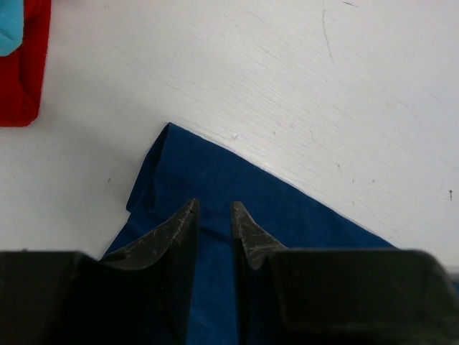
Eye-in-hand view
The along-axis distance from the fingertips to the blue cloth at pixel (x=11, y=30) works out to 0.05 metres.
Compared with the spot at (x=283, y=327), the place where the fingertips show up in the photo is higher.
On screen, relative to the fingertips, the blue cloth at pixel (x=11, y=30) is higher.
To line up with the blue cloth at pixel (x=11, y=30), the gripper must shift left.
